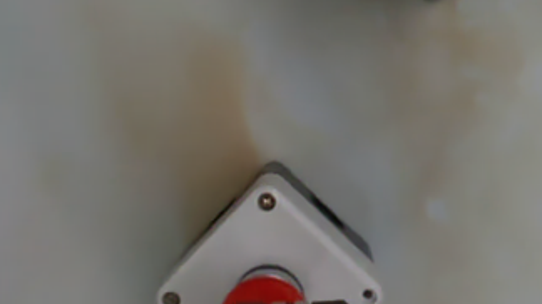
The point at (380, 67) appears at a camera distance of thirty-seven centimetres.
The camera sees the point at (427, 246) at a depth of thirty-nine centimetres.
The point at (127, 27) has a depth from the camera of thirty-eight centimetres.
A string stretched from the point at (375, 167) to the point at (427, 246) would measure five centimetres.
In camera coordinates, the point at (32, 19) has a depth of thirty-eight centimetres.
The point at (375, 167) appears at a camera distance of thirty-eight centimetres.
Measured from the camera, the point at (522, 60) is thirty-seven centimetres away.
